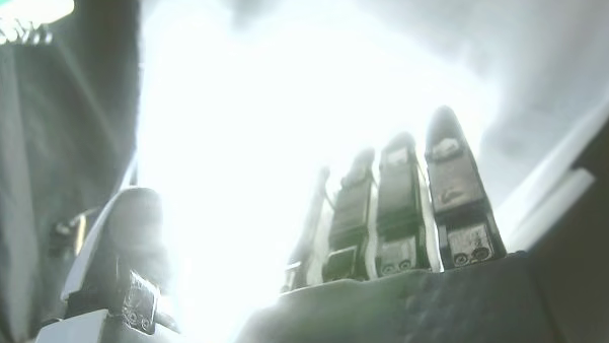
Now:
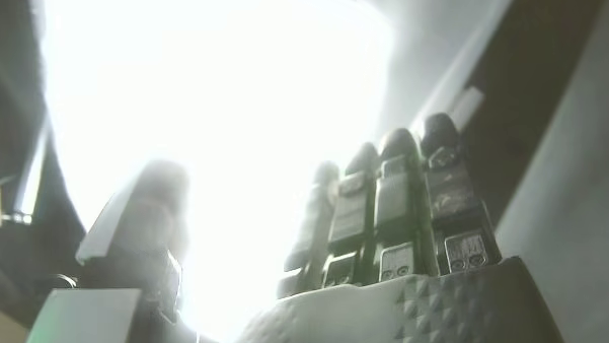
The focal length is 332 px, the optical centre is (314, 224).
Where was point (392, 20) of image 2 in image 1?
[490, 89]
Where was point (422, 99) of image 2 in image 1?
[519, 171]
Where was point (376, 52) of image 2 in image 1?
[469, 119]
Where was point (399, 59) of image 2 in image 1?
[495, 128]
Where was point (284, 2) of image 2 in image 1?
[375, 68]
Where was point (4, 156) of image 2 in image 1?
[93, 190]
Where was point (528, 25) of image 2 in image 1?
out of view
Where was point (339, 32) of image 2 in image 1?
[431, 99]
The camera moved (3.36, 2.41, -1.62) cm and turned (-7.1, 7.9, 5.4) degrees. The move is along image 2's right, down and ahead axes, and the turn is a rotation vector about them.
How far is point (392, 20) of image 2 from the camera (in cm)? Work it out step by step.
Same point in image 1: (490, 89)
Lens distortion: small
Corrected for the turn = (490, 89) rotated by (7.1, -7.9, -5.4) degrees = (429, 34)
Disparity in x = 429 - 392 = 37 px
Pixels from centre = 429 - 314 = 115 px
Depth = (focal length · move right - pixels from centre · move ahead) / disparity = (332 · 3.36 - 115 · (-1.62)) / 37 = (1115.52 - (-186.3)) / 37 = 1301.82 / 37 = 35.2 cm
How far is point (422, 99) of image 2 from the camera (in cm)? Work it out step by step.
Same point in image 1: (519, 171)
Lens distortion: small
Corrected for the turn = (519, 171) rotated by (7.1, -7.9, -5.4) degrees = (458, 117)
Disparity in x = 458 - 422 = 36 px
Pixels from centre = 458 - 314 = 144 px
Depth = (focal length · move right - pixels from centre · move ahead) / disparity = (332 · 3.36 - 144 · (-1.62)) / 36 = (1115.52 - (-233.28)) / 36 = 1348.8 / 36 = 37.5 cm
